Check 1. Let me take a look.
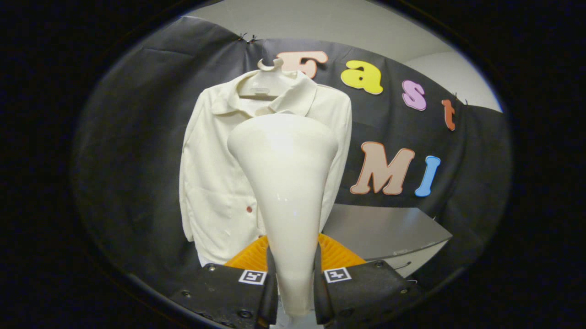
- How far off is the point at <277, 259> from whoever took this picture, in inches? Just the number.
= 3.5
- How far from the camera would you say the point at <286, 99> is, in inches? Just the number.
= 10.9
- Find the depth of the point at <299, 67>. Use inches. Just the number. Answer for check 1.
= 23.0
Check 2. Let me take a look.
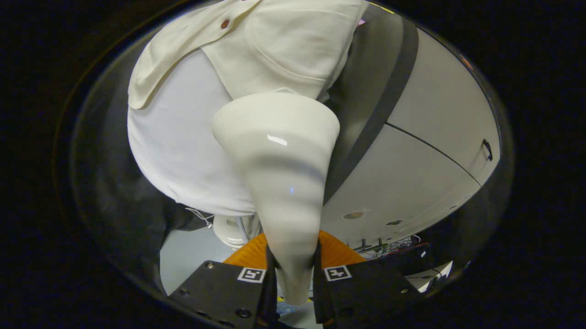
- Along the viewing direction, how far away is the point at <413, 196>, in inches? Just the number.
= 7.2
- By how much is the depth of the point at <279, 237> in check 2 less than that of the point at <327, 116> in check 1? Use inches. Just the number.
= 7.9
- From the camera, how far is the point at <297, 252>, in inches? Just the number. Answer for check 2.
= 3.4
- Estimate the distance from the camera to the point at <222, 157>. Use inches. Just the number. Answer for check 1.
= 12.5
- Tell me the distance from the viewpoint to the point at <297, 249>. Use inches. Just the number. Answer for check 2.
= 3.5
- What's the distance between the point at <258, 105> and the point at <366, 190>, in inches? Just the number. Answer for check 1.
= 26.6
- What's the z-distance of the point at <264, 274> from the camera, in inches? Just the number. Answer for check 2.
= 2.4
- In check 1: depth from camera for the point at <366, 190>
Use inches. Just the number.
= 27.7
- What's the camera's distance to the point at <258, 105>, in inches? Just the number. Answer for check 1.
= 11.6
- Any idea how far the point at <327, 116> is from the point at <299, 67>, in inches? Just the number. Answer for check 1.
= 21.9
